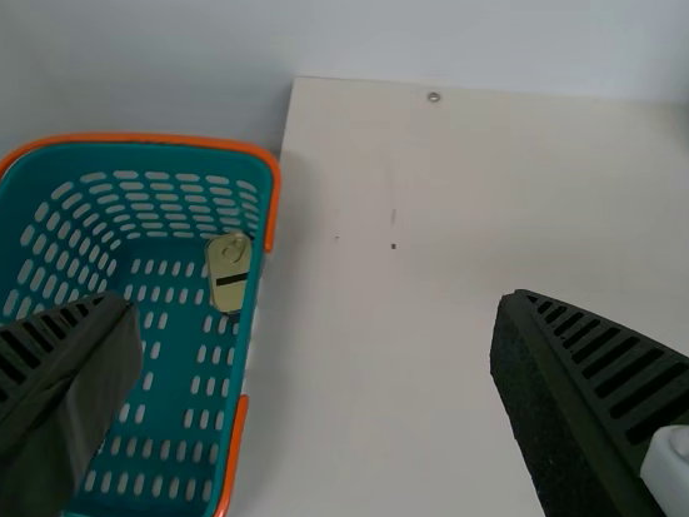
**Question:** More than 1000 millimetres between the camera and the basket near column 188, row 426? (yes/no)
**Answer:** No

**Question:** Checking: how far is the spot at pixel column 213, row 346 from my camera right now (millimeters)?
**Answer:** 587 millimetres

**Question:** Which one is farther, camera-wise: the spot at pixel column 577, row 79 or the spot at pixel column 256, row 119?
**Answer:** The spot at pixel column 256, row 119

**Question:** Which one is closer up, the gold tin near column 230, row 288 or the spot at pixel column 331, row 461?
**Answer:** The spot at pixel column 331, row 461

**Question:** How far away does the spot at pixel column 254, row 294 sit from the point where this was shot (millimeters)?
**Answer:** 412 millimetres

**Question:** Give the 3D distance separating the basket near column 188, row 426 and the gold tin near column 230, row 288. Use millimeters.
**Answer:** 161 millimetres

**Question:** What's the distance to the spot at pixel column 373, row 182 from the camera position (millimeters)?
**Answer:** 526 millimetres

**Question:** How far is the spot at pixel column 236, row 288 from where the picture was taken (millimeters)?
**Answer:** 572 millimetres

